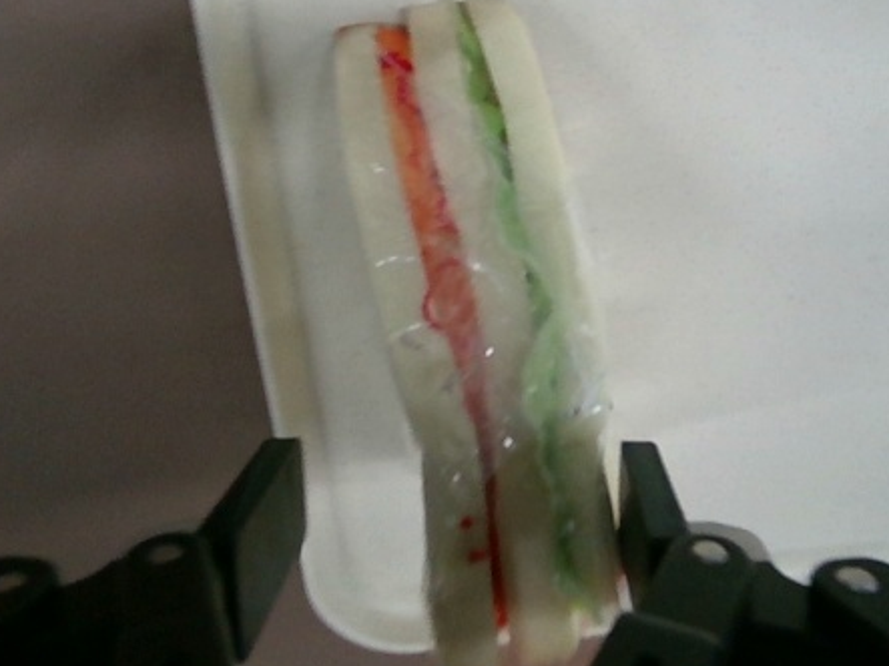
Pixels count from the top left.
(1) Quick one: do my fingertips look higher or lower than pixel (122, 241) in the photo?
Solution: Lower.
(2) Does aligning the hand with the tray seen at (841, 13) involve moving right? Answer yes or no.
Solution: Yes.
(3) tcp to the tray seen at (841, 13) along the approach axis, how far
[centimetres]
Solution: Approx. 6.8 cm.
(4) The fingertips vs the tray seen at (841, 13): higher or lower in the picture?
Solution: Lower.
